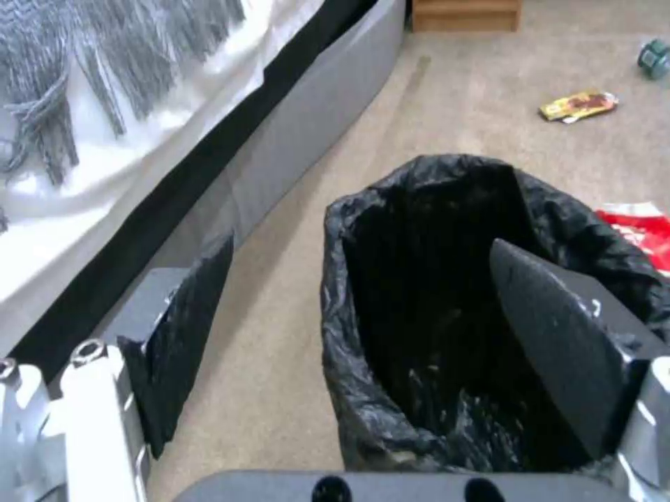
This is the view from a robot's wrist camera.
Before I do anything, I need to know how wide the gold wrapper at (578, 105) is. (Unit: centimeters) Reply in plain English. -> The true width of the gold wrapper at (578, 105) is 6.9 cm.
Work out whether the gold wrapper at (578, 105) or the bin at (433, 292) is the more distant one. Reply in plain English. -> Measured from the camera, the farther of the gold wrapper at (578, 105) and the bin at (433, 292) is the gold wrapper.
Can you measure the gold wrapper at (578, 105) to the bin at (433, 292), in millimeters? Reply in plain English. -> From the gold wrapper at (578, 105) to the bin at (433, 292) it is 769 mm.
